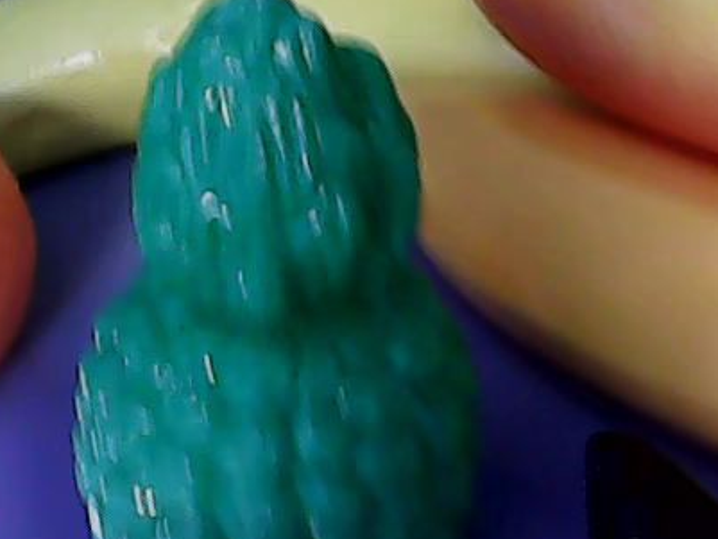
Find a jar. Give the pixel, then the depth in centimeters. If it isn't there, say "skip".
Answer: skip
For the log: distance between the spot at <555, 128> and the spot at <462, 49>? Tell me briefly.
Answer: Around 3.7 centimetres, point to point.
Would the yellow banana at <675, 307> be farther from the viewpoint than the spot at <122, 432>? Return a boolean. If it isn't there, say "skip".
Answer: true
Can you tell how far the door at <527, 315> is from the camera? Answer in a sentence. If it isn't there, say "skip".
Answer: skip
